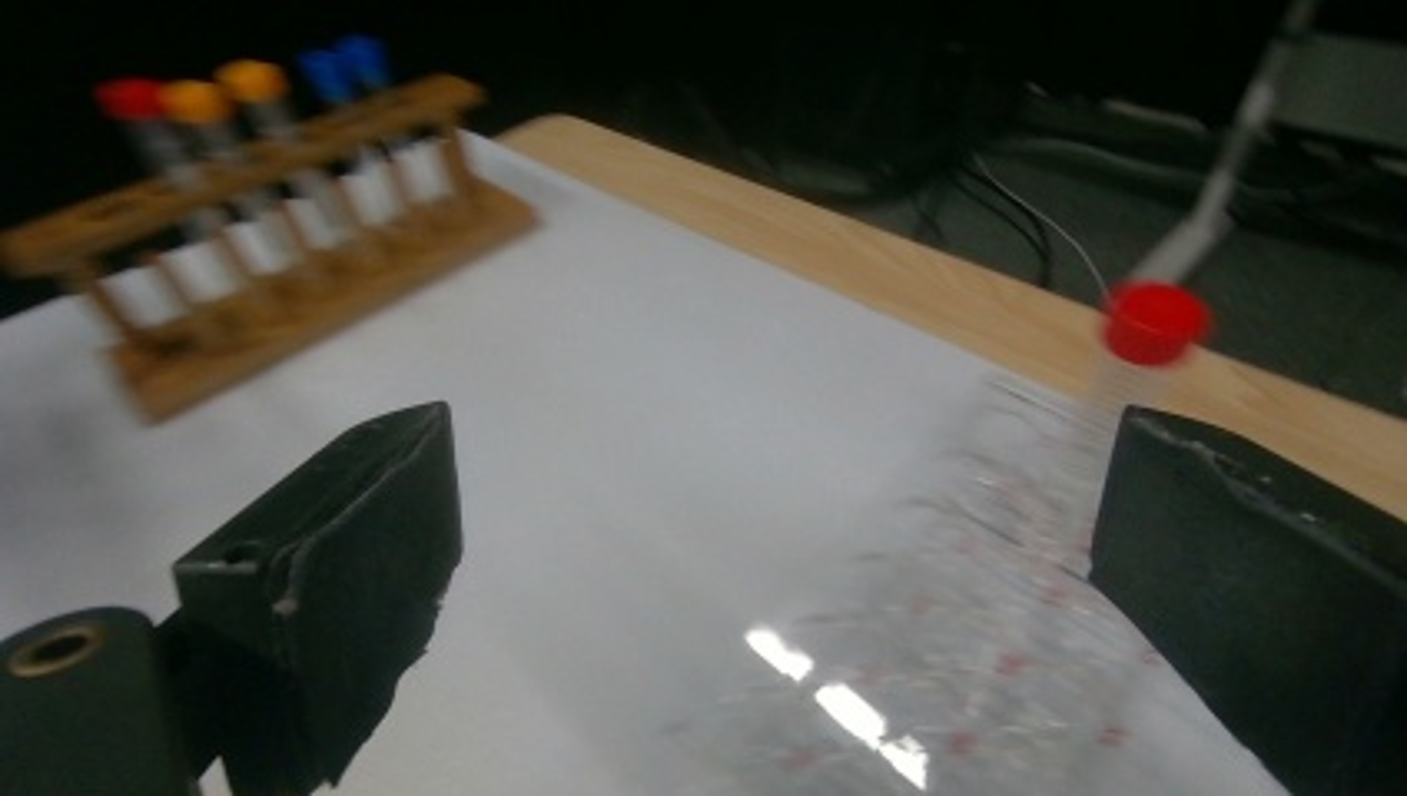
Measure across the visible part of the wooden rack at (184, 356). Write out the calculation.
Physical size: about 9.7 cm
Edge pixels: (233, 160), (310, 340)
Apparent size = sqrt((310 - 233)^2 + (340 - 160)^2) = 196 px
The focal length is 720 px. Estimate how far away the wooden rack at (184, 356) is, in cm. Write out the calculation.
Distance = focal length * physical size / apparent size = 720 * 9.7 / 196 = 35.6 cm
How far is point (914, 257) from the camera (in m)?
0.447
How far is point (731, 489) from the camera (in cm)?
30.2
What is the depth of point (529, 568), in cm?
28.1
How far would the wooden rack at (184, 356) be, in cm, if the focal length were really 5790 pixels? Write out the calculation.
Distance = focal length * physical size / apparent size = 5790 * 9.7 / 196 = 286.5 cm
